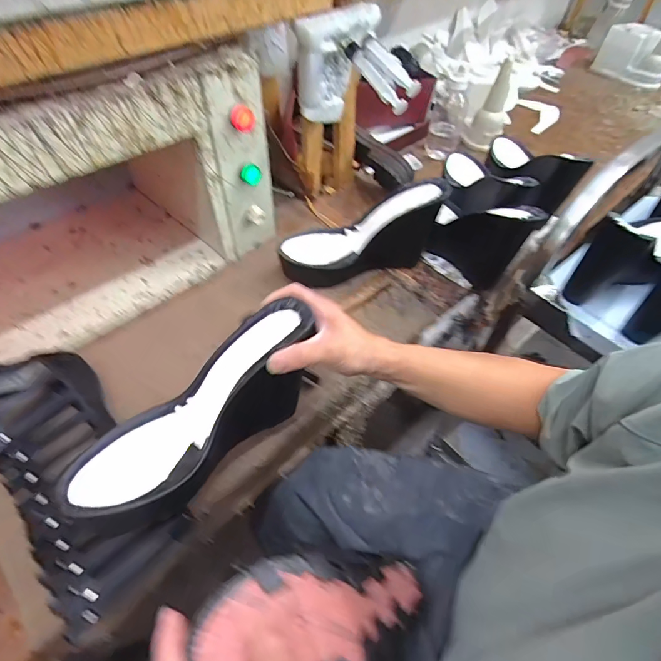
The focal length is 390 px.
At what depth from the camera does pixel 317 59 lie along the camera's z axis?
54.1 centimetres

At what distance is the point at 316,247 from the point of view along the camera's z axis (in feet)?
1.992

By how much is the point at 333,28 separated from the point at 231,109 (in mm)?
193

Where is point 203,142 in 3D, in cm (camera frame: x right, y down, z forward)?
(-16.1, -23.9, 49.3)

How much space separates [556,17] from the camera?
1180mm

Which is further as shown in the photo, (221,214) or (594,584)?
(221,214)

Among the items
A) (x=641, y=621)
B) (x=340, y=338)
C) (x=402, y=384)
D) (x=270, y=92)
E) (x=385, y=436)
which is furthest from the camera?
(x=385, y=436)

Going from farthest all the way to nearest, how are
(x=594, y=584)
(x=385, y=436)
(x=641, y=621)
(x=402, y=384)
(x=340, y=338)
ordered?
(x=385, y=436)
(x=402, y=384)
(x=340, y=338)
(x=594, y=584)
(x=641, y=621)

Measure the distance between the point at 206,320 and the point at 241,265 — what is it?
0.125 meters

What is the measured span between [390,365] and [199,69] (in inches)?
15.71

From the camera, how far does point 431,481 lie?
51.5 centimetres

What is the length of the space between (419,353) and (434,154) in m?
0.622

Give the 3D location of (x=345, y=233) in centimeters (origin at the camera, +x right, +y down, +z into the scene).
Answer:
(2.4, -15.6, 62.5)

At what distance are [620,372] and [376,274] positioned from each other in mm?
383

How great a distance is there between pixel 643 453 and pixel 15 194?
57.5 cm

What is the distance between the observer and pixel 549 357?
0.824 m

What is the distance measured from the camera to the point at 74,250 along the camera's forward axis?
646mm

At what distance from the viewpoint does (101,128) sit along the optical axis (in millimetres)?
406

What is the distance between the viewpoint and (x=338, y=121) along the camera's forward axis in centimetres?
64.8

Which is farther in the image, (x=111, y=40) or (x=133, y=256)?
(x=133, y=256)

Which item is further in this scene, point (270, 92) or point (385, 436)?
point (385, 436)

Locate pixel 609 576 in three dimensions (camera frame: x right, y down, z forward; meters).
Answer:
(0.166, 0.146, 0.230)

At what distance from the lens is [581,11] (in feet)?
3.781
